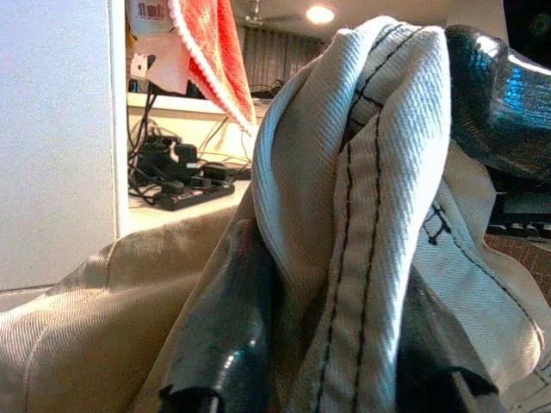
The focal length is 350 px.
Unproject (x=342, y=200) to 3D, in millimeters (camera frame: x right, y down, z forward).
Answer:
(13, -1, 70)

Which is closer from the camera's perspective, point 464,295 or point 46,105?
point 464,295

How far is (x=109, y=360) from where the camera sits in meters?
0.10

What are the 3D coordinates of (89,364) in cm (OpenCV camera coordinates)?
(-5.3, 4.4, 9.7)

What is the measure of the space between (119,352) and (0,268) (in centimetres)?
23.7

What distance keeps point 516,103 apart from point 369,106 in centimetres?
3.5

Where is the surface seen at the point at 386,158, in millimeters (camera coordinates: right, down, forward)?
(20, -9, 64)

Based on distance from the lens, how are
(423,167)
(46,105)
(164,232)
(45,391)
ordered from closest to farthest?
1. (423,167)
2. (45,391)
3. (164,232)
4. (46,105)

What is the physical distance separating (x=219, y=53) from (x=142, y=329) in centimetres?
40.2

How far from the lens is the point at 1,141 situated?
0.783ft

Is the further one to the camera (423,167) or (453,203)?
(453,203)

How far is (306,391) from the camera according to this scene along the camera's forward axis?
2.43 inches

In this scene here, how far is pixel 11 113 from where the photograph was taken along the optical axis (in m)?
0.24

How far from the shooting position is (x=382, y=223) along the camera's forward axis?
61 millimetres

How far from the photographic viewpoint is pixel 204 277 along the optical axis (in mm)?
83

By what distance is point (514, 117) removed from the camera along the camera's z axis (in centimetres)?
8.1

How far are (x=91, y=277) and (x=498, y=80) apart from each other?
0.492ft

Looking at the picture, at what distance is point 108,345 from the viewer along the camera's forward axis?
0.326 feet

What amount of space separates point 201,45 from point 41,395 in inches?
15.34

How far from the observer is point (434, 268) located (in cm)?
10.1

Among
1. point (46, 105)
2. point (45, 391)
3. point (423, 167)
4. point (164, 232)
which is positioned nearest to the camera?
point (423, 167)

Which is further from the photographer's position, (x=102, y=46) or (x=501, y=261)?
(x=102, y=46)

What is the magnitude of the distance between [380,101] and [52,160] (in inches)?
10.33
